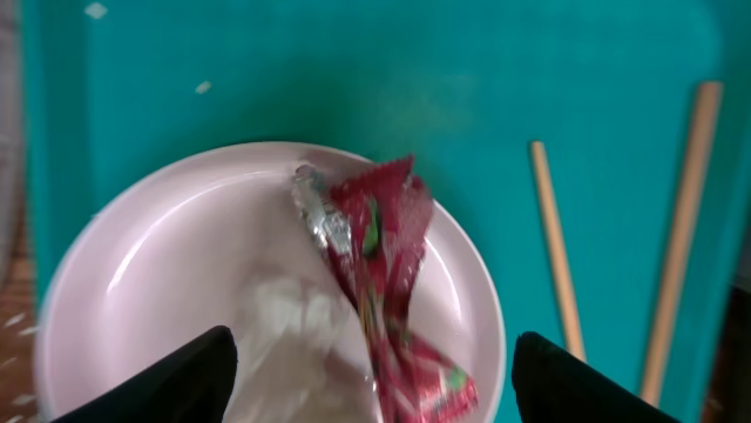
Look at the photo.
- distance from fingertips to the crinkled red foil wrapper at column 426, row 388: 69 mm
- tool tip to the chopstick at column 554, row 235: 124 mm
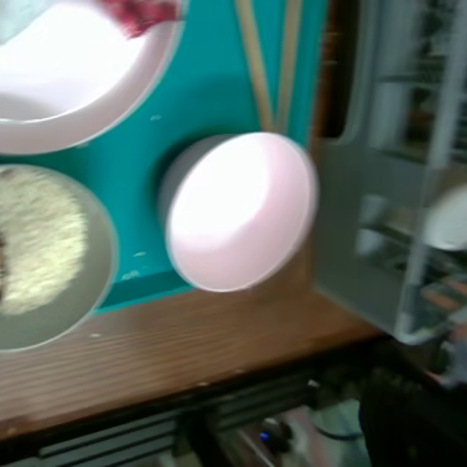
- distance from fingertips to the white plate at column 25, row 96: 208 mm
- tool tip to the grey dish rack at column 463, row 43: 266 mm
